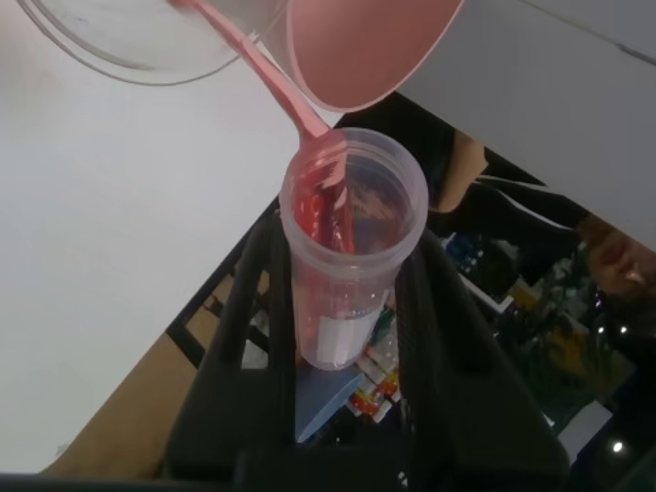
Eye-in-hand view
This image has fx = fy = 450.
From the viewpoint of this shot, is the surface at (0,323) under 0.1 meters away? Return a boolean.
False
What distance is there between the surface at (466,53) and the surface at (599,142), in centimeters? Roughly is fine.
I get 17 centimeters.
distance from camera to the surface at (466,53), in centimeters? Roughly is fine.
The surface at (466,53) sits about 52 centimeters away.
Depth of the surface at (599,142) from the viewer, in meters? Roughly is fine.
Roughly 0.48 meters.
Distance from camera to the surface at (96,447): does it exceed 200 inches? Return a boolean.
False
